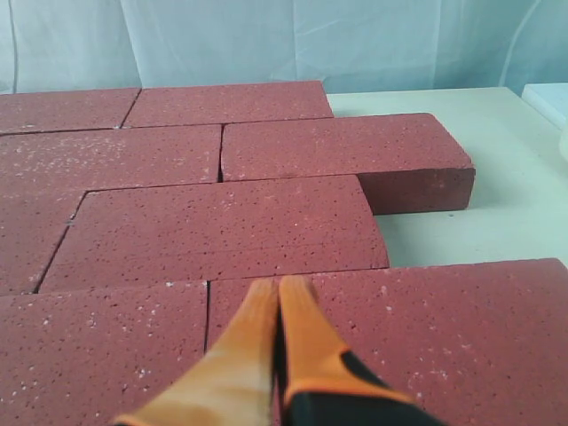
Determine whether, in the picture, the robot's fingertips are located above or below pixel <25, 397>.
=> above
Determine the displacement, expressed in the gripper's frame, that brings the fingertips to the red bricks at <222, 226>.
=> left: 0.044m, down: 0.070m and forward: 0.208m
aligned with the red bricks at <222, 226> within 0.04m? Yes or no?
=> no
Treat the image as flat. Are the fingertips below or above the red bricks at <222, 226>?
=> below
